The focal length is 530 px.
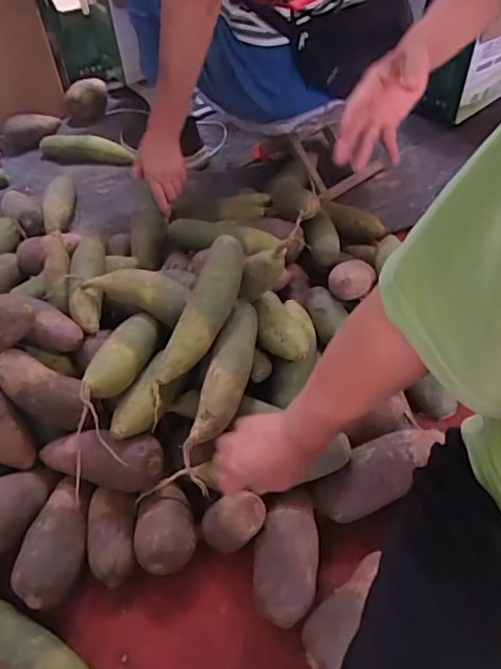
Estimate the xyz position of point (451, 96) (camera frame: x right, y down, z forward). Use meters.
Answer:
(0.488, -0.578, 1.358)

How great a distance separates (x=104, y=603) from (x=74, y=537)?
0.089 m

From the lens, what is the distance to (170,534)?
625mm

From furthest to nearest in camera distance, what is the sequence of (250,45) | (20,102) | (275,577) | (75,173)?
(20,102) > (75,173) > (250,45) > (275,577)

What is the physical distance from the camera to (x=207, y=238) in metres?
0.915

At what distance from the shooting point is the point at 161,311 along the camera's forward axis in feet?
2.429

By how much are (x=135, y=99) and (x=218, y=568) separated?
4.228ft

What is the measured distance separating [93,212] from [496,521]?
1.073 meters

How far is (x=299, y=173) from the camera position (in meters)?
1.139

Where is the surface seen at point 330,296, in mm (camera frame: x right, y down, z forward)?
(122, -57, 837)

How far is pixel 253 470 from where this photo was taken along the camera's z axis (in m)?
0.518

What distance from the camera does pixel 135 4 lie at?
1096 millimetres

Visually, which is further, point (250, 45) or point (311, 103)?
point (311, 103)

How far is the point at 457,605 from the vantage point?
32.9 centimetres

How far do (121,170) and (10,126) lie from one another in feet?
1.067

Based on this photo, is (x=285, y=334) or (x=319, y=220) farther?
(x=319, y=220)

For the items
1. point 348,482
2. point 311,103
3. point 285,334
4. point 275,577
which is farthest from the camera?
point 311,103

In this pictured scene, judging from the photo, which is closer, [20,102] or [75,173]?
[75,173]

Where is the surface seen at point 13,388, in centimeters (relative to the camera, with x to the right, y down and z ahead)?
(-30.8, 7.1, 67.8)

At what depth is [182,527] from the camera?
642mm

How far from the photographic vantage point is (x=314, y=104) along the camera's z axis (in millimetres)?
1005

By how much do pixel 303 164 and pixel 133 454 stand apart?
77.0 centimetres

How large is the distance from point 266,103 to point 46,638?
90.0 centimetres
